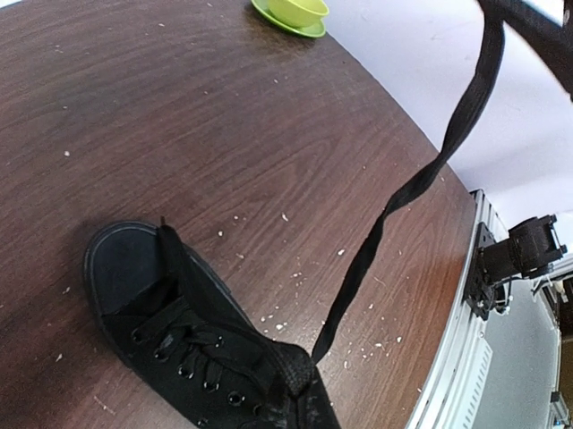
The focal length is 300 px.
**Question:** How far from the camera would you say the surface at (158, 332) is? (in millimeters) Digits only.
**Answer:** 150

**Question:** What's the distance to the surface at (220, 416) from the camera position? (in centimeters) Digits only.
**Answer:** 14.6

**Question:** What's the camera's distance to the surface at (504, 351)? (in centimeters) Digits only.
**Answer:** 40.0

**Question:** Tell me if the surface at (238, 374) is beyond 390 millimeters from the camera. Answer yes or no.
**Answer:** No

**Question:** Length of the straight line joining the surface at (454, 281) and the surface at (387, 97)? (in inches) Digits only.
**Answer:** 13.5

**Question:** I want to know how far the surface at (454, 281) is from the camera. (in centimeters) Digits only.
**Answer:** 39.1

